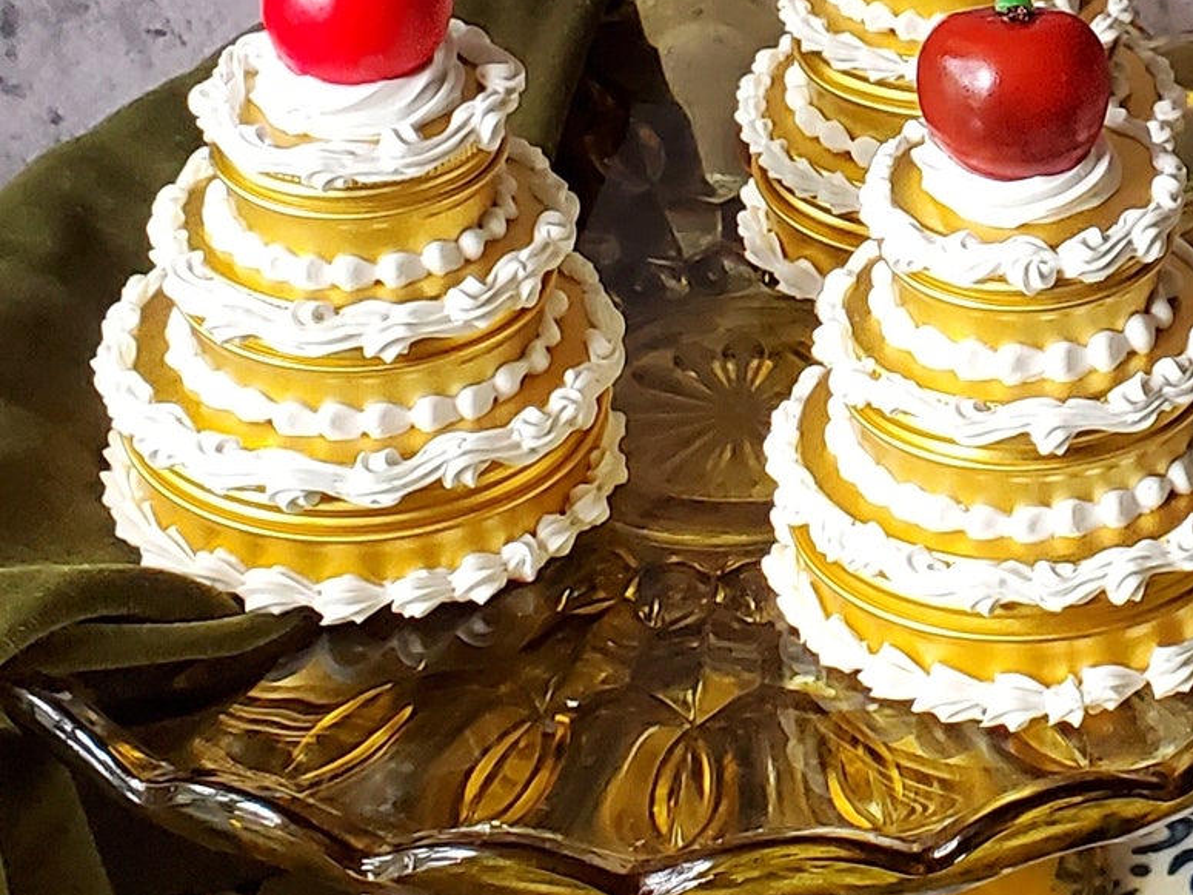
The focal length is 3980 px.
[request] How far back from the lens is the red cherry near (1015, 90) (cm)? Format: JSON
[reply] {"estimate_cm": 60.4}
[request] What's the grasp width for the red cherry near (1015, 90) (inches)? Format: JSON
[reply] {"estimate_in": 1.2}
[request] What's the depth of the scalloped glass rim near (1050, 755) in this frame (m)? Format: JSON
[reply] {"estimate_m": 0.623}
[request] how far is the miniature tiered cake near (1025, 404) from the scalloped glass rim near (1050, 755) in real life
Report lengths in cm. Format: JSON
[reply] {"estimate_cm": 5.6}
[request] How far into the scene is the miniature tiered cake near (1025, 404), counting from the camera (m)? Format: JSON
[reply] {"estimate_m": 0.613}
